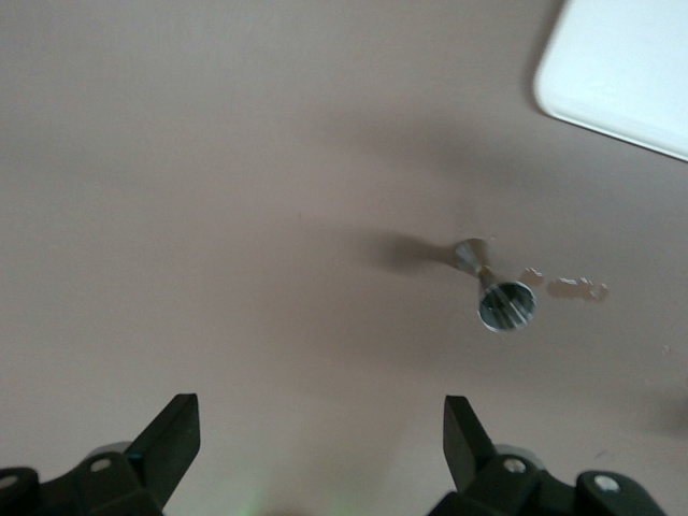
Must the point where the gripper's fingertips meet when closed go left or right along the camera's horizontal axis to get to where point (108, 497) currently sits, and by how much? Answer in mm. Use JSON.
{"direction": "left", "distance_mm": 42}

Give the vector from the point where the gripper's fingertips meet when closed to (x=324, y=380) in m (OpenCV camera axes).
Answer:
(-0.018, 0.083, 0.350)

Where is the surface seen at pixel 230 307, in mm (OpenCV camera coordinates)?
(-132, 51, 472)

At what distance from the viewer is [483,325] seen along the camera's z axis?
48.8cm

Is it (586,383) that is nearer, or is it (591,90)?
(591,90)

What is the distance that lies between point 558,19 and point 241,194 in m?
0.332

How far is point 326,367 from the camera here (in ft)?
1.664

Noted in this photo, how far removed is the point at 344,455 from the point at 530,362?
274 millimetres

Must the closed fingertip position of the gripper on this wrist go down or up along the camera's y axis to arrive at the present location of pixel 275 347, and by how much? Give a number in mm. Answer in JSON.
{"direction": "down", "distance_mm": 39}

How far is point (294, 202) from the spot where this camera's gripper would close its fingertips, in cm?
29.3

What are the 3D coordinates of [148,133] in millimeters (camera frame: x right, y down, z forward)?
(-190, -123, 396)

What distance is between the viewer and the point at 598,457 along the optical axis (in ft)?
1.892

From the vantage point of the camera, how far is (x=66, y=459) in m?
0.559

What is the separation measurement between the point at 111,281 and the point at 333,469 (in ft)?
1.245

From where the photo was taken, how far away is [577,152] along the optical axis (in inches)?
16.14

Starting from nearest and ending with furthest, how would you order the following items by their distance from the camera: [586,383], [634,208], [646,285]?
[634,208]
[646,285]
[586,383]

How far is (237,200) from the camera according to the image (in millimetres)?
423

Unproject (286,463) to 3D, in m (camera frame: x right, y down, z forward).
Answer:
(-0.084, 0.277, 0.570)

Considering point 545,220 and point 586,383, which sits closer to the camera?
point 545,220

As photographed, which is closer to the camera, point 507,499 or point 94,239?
point 507,499

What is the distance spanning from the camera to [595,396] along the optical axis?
20.98 inches

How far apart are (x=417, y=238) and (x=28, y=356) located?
47.8cm

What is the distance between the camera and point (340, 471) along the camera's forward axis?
1.895ft

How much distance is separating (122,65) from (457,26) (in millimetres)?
302

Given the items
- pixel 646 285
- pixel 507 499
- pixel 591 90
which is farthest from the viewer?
pixel 646 285

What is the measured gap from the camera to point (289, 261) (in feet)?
1.481

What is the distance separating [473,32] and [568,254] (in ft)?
0.819
